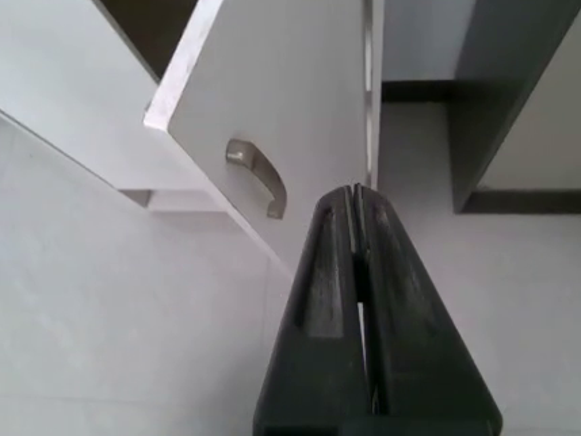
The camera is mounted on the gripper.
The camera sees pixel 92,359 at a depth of 105.9 cm.
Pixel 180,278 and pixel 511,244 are 77.0 cm apart.
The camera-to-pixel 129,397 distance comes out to 102.2 cm.
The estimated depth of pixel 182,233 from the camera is 110.6 cm.
